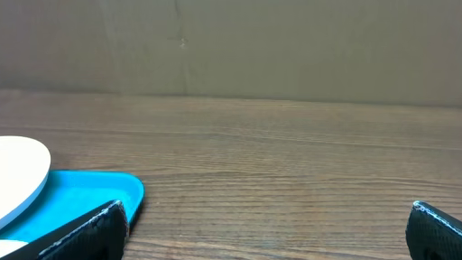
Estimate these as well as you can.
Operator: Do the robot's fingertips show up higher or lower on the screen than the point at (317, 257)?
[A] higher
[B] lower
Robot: A
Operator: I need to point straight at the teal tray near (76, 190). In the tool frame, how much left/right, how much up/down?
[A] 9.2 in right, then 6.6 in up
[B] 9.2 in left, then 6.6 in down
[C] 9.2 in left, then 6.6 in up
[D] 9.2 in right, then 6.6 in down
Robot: B
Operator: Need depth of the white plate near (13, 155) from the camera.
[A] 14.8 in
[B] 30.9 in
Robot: A
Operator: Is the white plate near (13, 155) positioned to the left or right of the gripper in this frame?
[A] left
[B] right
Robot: A
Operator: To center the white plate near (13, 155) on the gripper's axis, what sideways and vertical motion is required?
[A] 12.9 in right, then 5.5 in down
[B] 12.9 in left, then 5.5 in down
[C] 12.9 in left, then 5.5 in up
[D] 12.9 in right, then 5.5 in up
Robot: B
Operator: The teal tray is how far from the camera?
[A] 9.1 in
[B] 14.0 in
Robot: B
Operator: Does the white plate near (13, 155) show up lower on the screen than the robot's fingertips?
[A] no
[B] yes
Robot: A
